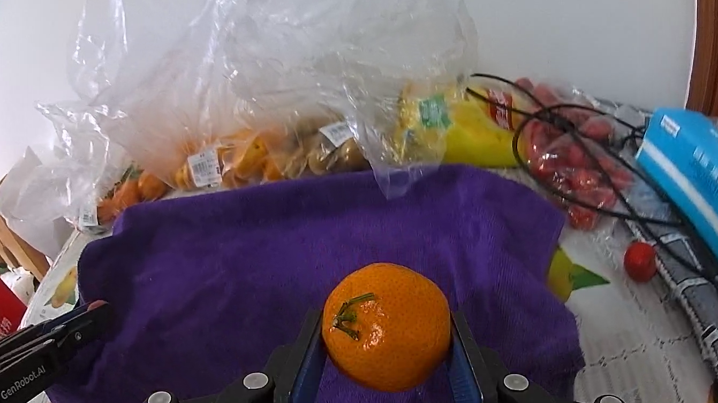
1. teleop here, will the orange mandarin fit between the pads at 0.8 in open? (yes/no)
No
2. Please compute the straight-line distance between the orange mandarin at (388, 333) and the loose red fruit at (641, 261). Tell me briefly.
Just about 7.2 in.
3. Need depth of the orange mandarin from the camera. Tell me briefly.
I'd say 3.5 in.
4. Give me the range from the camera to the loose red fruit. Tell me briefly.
6.6 in.
